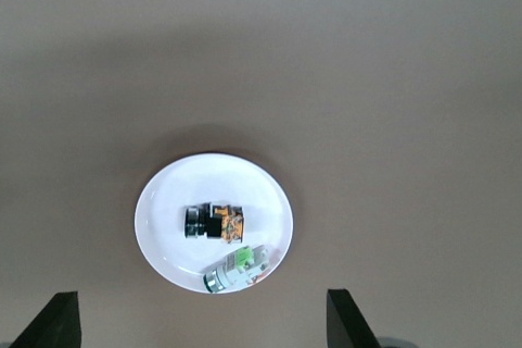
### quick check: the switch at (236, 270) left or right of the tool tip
Right for the switch at (236, 270).

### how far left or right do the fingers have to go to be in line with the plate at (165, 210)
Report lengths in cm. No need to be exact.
From here, 6 cm to the left.

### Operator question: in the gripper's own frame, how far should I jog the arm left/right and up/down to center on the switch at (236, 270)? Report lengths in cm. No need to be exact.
It's 2 cm to the right and 12 cm down in the gripper's frame.

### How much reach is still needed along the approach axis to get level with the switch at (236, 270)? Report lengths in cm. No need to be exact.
About 31 cm along the axis.

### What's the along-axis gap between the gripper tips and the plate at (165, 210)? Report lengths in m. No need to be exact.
The plate at (165, 210) is 0.33 m ahead.

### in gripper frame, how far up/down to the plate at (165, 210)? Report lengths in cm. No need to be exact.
In the gripper's frame, the vertical correction needed to align with the plate at (165, 210) is 6 cm down.

